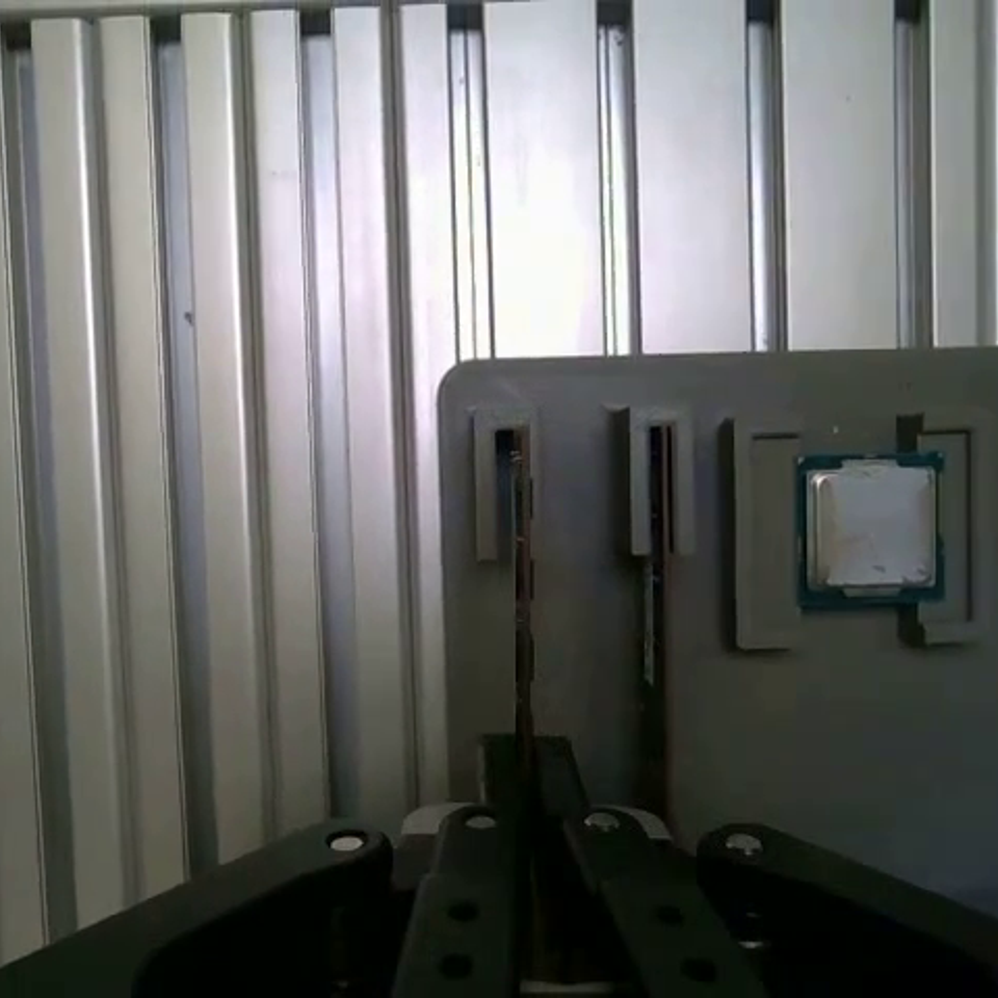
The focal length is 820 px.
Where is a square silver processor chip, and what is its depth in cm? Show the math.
Location: (872, 531)
Edge pixels: (873, 460), (873, 593)
Size in pixels = 593 - 460 = 133 px
Actual size ≈ 3.3 cm
Depth = focal length · actual size / size in pixels = 820 · 3.3 / 133 = 20.3 cm
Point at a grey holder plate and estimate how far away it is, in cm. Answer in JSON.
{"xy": [895, 737], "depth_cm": 21.4}
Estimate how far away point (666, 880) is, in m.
0.094
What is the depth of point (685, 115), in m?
0.215
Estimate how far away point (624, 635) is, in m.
0.213
